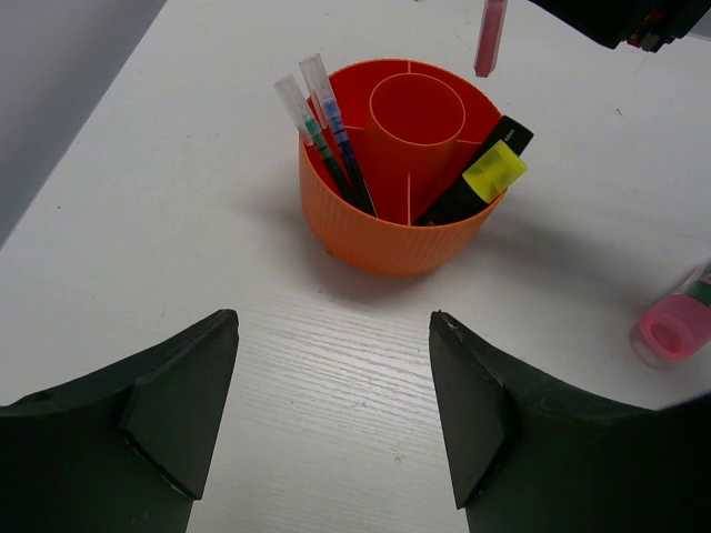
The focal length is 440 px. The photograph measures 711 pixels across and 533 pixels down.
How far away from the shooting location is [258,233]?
1.178 ft

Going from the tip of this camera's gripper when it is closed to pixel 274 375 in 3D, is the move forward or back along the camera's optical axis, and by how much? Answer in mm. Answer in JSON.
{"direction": "forward", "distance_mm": 162}

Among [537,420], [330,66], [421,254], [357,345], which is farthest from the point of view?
[330,66]

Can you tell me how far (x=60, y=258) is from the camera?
0.33 metres

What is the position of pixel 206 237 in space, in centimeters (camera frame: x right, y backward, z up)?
(-11.4, -35.3, 2.7)

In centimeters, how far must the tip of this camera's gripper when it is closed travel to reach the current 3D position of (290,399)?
17.6

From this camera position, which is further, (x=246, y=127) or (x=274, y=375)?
(x=246, y=127)

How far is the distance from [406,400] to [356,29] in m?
0.40

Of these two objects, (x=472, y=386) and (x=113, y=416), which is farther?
(x=472, y=386)

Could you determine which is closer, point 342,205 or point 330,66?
point 342,205

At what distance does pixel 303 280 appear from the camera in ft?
1.13

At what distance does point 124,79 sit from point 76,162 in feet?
0.34

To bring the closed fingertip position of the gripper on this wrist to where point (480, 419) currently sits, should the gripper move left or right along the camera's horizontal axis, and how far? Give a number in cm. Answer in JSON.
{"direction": "right", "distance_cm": 3.3}

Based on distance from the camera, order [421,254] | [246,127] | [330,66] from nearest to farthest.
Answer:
1. [421,254]
2. [246,127]
3. [330,66]

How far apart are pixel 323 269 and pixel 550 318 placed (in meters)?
0.19

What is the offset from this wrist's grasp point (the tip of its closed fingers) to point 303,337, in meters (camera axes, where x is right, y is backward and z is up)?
(-0.027, -0.176, -0.033)

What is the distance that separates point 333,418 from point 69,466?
25.3cm

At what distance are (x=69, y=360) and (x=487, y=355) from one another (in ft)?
1.00

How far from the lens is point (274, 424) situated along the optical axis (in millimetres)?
297

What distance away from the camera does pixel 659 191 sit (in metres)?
0.42

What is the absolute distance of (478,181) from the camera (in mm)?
280

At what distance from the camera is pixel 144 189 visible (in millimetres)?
367

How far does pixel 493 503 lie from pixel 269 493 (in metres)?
0.23

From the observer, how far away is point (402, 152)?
26.6 cm

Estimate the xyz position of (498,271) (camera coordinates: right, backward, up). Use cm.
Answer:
(12.7, -36.6, -0.1)

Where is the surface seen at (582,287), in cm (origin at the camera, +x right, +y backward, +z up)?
(20.0, -36.7, -1.4)

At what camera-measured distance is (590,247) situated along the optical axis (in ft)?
1.27
